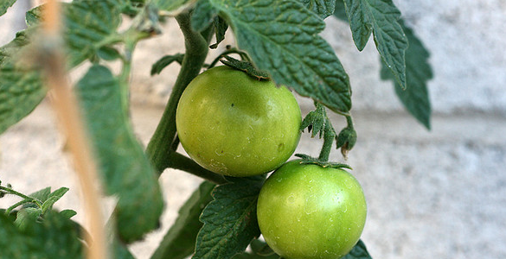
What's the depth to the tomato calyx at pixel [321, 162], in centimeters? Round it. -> 42 centimeters.
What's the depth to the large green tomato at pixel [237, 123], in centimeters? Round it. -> 37 centimeters.
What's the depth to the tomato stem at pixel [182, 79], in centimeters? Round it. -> 42 centimeters.
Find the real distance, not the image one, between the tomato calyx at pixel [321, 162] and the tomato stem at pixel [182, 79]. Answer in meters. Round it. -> Best guess: 0.09 meters.
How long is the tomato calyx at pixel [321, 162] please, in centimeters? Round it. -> My estimate is 3 centimeters.
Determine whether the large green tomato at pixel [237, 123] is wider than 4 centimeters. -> yes
